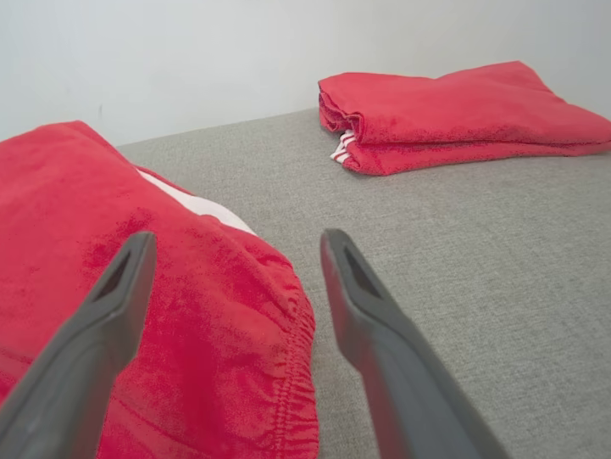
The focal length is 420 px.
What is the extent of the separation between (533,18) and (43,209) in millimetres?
692

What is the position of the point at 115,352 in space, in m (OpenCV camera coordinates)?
(-0.038, 0.025, 0.079)

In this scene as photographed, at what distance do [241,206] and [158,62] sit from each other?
36.5 centimetres

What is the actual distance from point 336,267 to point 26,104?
61.3 cm

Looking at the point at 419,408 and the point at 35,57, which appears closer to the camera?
the point at 419,408

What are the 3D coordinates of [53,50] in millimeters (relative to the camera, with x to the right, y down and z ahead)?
(-329, -236, 505)

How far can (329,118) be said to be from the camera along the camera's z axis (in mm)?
386

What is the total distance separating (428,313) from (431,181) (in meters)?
0.12

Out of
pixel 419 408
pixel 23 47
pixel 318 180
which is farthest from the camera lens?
pixel 23 47

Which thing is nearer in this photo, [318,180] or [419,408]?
[419,408]

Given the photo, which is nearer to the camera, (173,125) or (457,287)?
(457,287)

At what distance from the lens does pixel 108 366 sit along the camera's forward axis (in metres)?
0.07

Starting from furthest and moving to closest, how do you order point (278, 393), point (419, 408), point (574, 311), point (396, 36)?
point (396, 36)
point (574, 311)
point (278, 393)
point (419, 408)

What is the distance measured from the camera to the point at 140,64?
1.764 ft

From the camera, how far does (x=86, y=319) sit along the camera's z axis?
76 mm

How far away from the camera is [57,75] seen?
1.709ft

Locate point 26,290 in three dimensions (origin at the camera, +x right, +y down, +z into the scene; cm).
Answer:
(-10.3, 2.3, 14.2)

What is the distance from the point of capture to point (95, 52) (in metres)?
0.52

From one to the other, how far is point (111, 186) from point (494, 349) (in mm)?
181

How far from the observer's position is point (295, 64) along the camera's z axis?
58.2cm

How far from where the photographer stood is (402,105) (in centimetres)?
33.6

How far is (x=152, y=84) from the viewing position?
21.84 inches

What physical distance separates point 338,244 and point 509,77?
0.38 metres
